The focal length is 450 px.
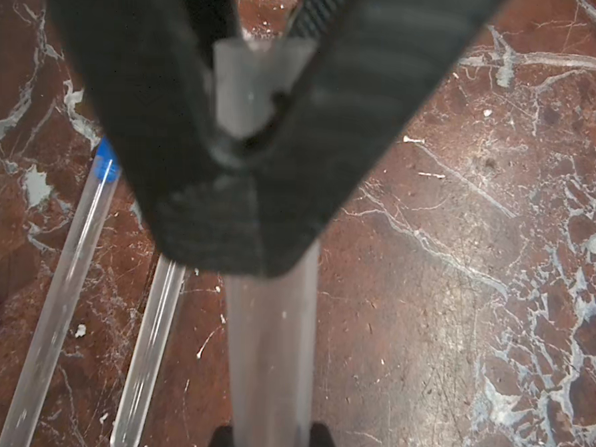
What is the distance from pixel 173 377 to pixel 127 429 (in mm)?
30

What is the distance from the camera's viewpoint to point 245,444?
83mm

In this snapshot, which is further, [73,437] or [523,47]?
[523,47]

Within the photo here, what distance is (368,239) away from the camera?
252 millimetres

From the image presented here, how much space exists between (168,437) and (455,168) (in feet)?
0.672

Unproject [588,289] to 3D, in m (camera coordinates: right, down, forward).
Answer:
(0.158, 0.033, 0.258)

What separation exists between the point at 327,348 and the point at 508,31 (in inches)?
8.27

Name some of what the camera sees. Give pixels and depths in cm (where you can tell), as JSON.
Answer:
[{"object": "marble table", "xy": [465, 281], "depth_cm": 25.3}, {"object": "held tube", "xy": [271, 350]}, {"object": "capped tube", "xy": [56, 323], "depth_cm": 22.7}, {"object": "half-hidden tube", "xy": [146, 357], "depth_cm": 22.7}]

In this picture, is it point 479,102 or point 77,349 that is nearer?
point 77,349

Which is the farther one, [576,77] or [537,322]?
[576,77]

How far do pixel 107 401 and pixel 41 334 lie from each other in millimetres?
46

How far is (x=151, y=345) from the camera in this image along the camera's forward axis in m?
0.228

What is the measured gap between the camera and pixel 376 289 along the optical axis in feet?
0.814

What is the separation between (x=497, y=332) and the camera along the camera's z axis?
9.87 inches

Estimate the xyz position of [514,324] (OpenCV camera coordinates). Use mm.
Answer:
(115, 50, 252)

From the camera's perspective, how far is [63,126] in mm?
246

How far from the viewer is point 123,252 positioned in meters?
0.239

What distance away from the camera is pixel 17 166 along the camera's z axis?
0.240 metres
